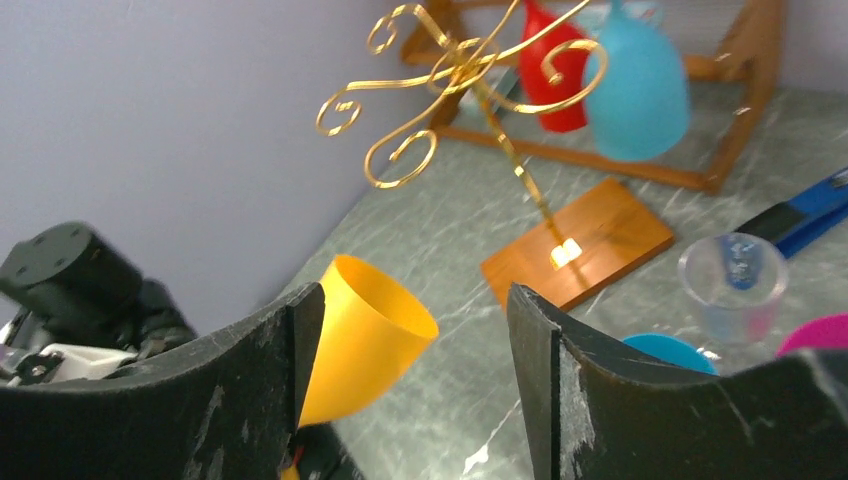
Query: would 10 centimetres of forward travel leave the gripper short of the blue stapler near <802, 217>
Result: yes
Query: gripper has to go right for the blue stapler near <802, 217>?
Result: yes
